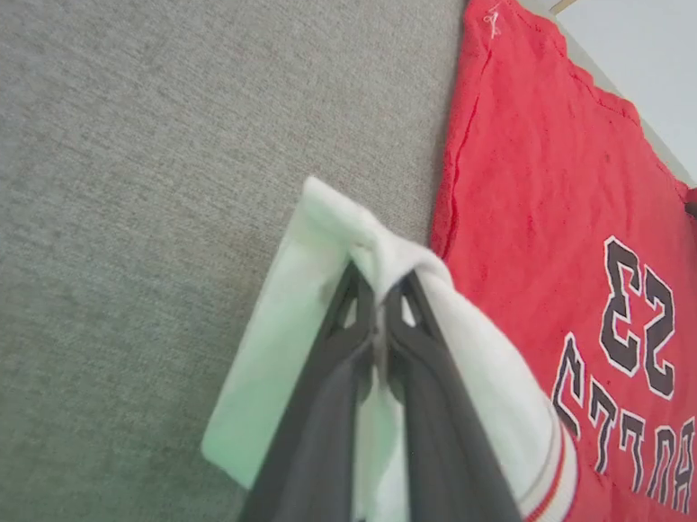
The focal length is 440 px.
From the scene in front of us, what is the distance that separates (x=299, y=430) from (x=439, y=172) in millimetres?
145

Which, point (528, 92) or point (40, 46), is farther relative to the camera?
point (528, 92)

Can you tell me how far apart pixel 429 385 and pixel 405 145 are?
0.420 ft

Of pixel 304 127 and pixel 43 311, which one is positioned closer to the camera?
pixel 43 311

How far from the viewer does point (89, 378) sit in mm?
108

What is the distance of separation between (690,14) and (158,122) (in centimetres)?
116.6

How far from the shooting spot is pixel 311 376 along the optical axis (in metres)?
0.072

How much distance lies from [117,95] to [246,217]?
4.9cm

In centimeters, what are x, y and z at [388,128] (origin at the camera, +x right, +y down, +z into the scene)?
(1.6, -5.4, 17.4)

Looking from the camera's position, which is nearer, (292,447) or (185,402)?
(292,447)

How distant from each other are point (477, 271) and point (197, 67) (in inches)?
4.91

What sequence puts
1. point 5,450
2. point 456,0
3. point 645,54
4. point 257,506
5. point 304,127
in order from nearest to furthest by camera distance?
1. point 257,506
2. point 5,450
3. point 304,127
4. point 456,0
5. point 645,54

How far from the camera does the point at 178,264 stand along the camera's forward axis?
0.123 metres

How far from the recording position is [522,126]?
8.79 inches

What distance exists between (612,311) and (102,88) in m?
0.257

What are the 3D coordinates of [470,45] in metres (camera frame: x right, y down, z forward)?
(0.062, -0.110, 0.215)

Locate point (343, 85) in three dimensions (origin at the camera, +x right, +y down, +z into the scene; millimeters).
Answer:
(-2, -68, 166)

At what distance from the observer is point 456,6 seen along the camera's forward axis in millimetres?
230

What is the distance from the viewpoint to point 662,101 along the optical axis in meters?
1.065

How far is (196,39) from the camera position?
0.449 feet

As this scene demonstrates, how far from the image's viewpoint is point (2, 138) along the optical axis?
0.105 metres

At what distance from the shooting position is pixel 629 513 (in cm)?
20.0

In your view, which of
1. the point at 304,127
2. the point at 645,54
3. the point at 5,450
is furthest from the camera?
the point at 645,54
